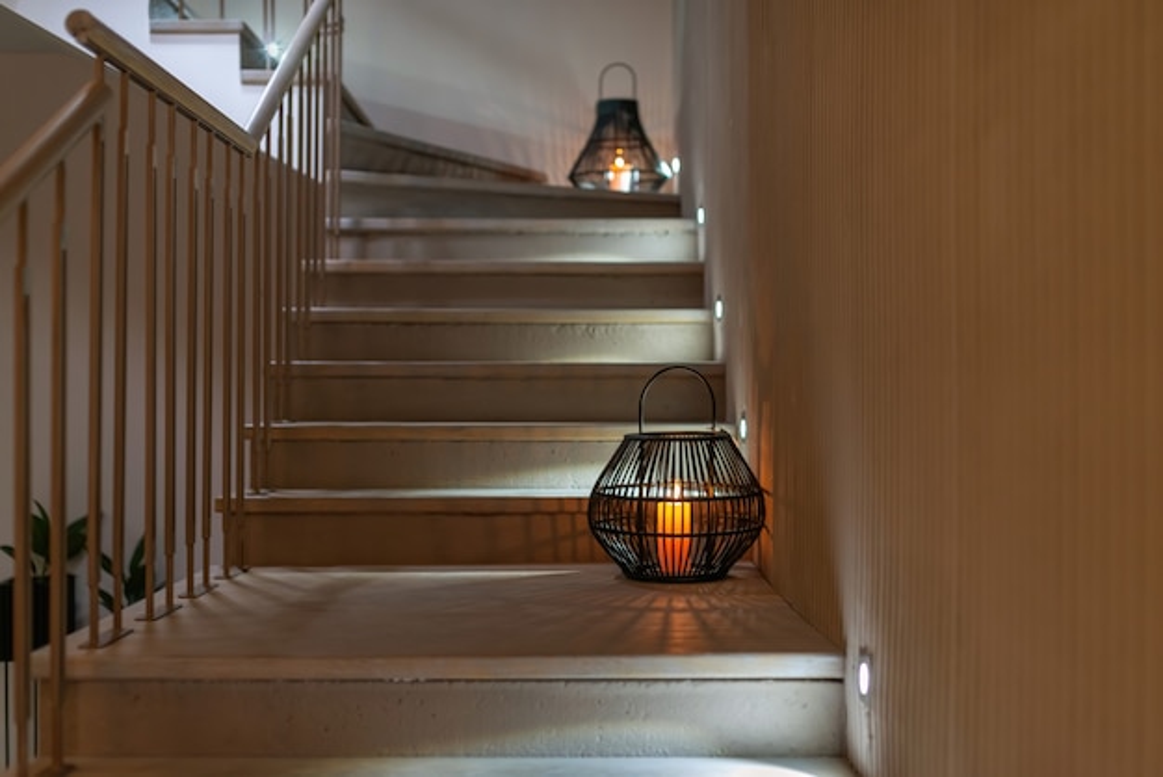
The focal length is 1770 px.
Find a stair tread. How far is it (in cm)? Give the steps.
Position in the image: (470, 631)
Edges: (75, 636), (822, 636)
Size in the image = 822 - 75 = 747 px
Physical size: about 120.7 cm
Depth = focal length * physical size / size in the image = 1770 * 120.7 / 747 = 286.0 cm
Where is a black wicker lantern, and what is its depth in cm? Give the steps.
Position in the image: (677, 502)
Edges: (658, 580), (703, 376)
Size in the image = sqrt((703 - 658)^2 + (580 - 376)^2) = 209 px
Physical size: about 38.3 cm
Depth = focal length * physical size / size in the image = 1770 * 38.3 / 209 = 324.4 cm
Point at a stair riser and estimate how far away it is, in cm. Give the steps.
Position in the image: (456, 720)
Edges: (65, 720), (840, 714)
Size in the image = sqrt((840 - 65)^2 + (720 - 714)^2) = 775 px
Physical size: about 119.6 cm
Depth = focal length * physical size / size in the image = 1770 * 119.6 / 775 = 273.2 cm
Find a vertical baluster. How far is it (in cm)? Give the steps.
Position in the image: (58, 469)
Edges: (58, 168), (58, 764)
Size in the image = 764 - 168 = 596 px
Physical size: about 89.3 cm
Depth = focal length * physical size / size in the image = 1770 * 89.3 / 596 = 265.2 cm
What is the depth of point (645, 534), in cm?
320.7
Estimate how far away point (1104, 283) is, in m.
1.936
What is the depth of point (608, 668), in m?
2.702
